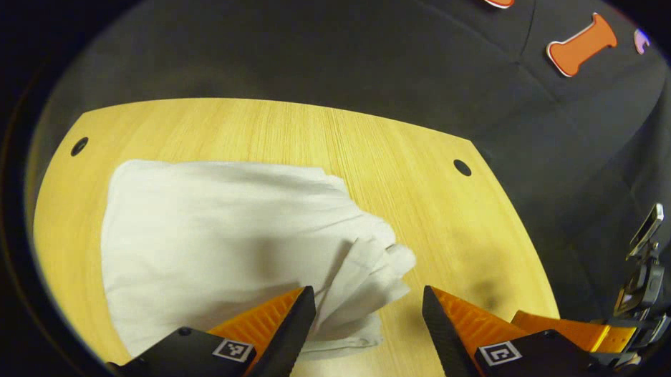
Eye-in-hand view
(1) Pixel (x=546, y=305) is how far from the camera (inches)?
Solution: 13.0 inches
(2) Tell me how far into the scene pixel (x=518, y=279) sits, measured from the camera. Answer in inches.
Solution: 14.4 inches
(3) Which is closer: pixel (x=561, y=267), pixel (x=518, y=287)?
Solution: pixel (x=518, y=287)
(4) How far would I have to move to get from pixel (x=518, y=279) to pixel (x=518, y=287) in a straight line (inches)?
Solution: 1.0 inches
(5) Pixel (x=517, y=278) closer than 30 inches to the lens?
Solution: yes
